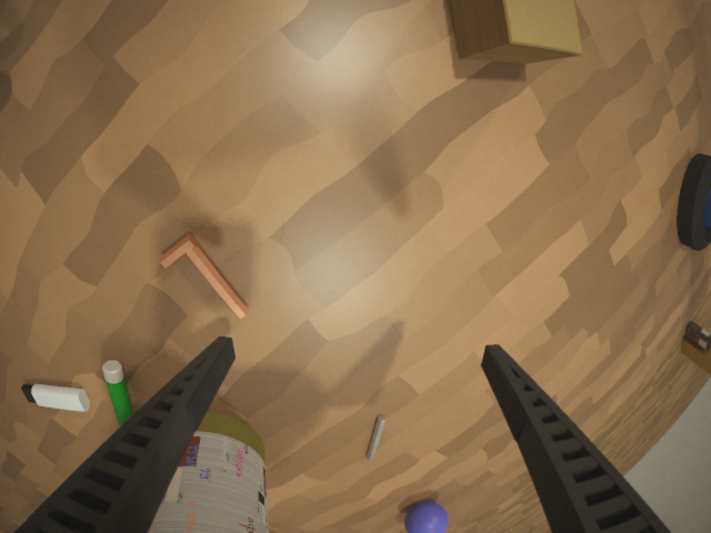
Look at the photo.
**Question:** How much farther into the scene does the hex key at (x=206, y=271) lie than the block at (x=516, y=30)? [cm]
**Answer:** 4.5

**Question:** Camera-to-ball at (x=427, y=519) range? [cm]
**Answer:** 22.6

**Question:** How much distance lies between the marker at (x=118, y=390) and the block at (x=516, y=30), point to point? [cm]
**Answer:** 24.0

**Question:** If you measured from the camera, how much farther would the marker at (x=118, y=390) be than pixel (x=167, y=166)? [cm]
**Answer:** 2.1

